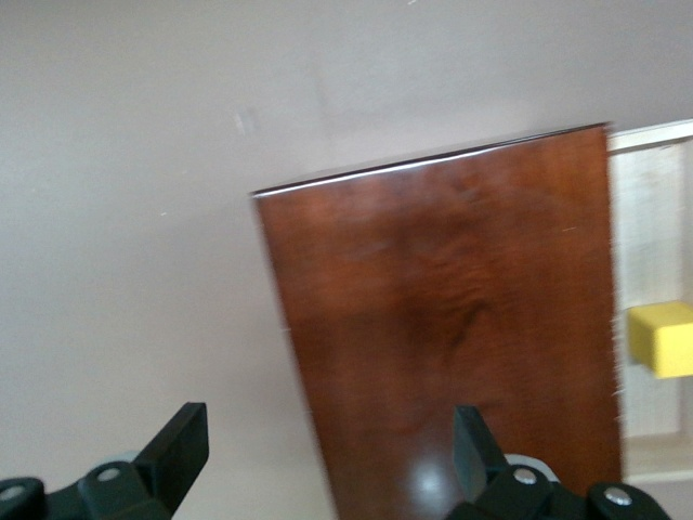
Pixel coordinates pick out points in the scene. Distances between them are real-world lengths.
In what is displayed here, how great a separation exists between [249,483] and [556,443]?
0.494 meters

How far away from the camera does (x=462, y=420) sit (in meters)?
0.135

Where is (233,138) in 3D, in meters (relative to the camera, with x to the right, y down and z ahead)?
(-0.144, -0.156, 0.516)

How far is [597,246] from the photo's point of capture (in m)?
0.300

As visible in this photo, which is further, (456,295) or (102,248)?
(102,248)

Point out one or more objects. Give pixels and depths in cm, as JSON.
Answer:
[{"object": "block", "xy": [663, 339], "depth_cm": 36.2}]

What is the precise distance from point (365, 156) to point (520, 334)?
0.923 ft

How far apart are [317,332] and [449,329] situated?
0.106 meters

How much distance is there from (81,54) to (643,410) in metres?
0.759

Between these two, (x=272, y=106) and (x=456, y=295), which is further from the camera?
(x=272, y=106)

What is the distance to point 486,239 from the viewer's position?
309mm

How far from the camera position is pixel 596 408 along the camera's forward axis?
335 millimetres

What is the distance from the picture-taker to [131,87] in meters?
0.512

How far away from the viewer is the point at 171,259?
0.569 metres

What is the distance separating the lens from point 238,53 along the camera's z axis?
1.602 feet

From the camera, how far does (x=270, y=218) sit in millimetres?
322

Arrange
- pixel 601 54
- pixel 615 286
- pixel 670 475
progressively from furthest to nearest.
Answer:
pixel 601 54 > pixel 670 475 > pixel 615 286

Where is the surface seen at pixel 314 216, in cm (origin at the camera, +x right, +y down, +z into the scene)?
(-2.7, -3.7, 31.8)
